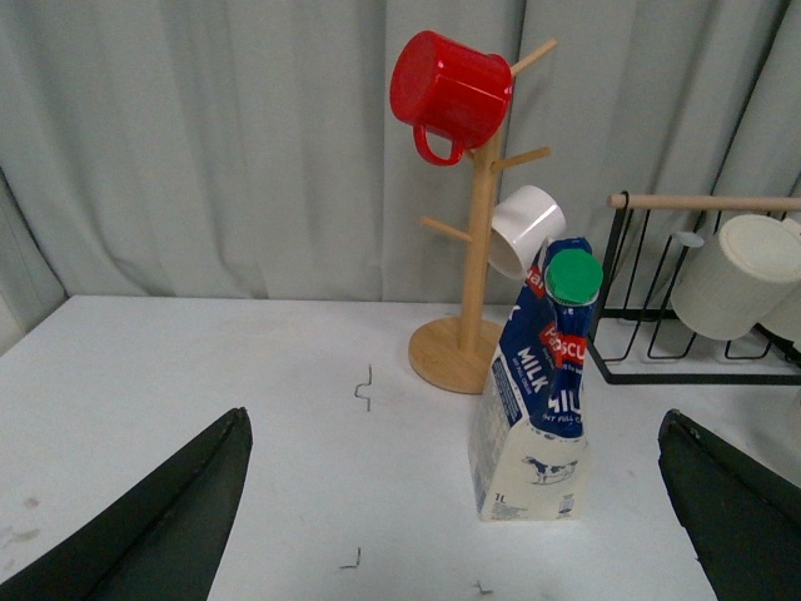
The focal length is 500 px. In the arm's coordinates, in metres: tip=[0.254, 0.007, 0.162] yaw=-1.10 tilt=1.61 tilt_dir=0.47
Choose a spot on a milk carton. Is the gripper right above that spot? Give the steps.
Milk carton: at (536, 413)
Spot straight below the gripper: below the picture
Error right in the picture ≈ 0.080 m
Error up in the picture ≈ 0.162 m
Picture right, in the arm's axes = (cos(yaw), sin(yaw)) = (cos(-1.10), sin(-1.10)) = (0.454, -0.891)
Picture up, in the arm's axes = (-sin(yaw), cos(yaw)) = (0.891, 0.454)
Move = error right * picture right + error up * picture up = 0.080 * (0.454, -0.891) + 0.162 * (0.891, 0.454) = (0.181, 0.002) m
Goal = tip + move = (0.254, 0.007) + (0.181, 0.002) = (0.435, 0.009) m
Length of the move = sqrt(0.181^2 + 0.002^2) = 0.181 m
Lined up (within 0.02 m)? 0.181 >= 0.02, so no
